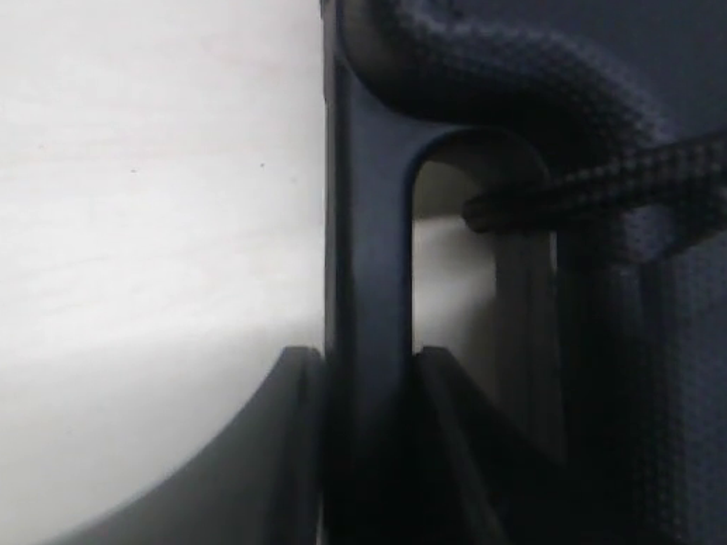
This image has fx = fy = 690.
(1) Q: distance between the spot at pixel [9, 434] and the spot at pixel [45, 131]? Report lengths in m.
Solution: 0.08 m
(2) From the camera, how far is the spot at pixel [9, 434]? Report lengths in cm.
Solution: 19 cm
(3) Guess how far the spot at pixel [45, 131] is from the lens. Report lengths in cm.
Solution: 20 cm
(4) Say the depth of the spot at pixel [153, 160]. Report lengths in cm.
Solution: 20 cm
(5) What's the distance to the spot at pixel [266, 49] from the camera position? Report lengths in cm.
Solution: 20 cm
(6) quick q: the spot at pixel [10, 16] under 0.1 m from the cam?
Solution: no
